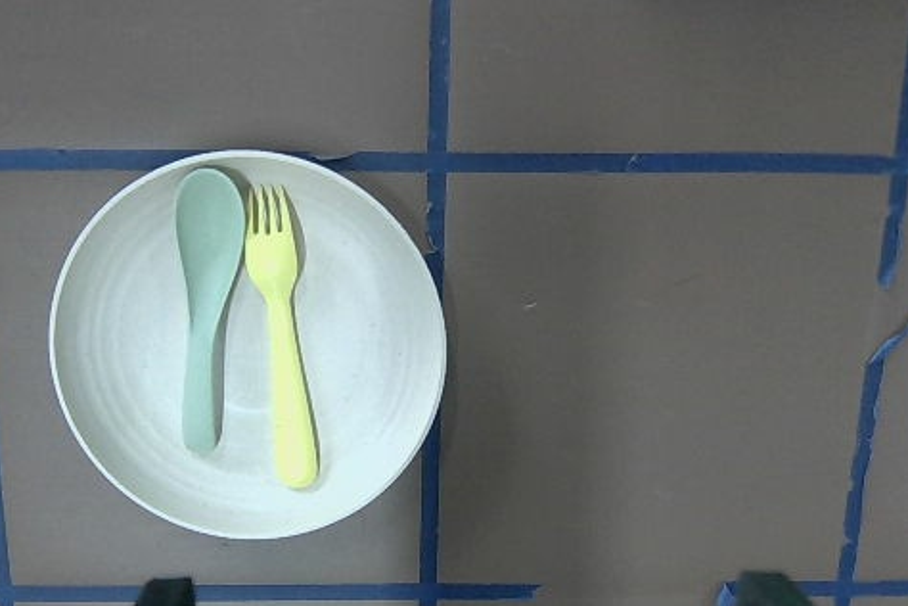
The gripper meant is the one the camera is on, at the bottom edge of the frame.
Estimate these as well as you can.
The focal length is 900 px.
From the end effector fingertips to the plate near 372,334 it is 12 inches.
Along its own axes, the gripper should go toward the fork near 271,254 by 3 inches left and 2 inches up.
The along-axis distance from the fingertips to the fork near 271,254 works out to 12 inches.
